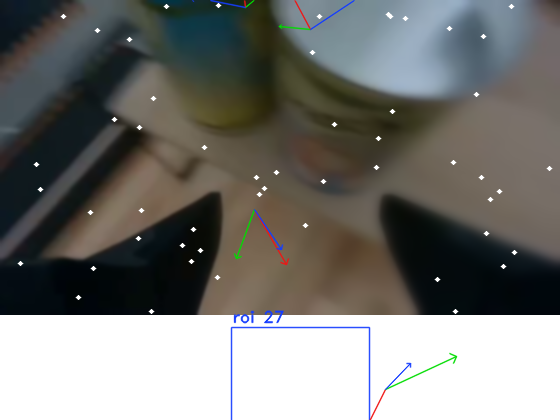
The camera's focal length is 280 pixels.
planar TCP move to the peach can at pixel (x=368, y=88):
1.1 cm to the right, 4.8 cm up
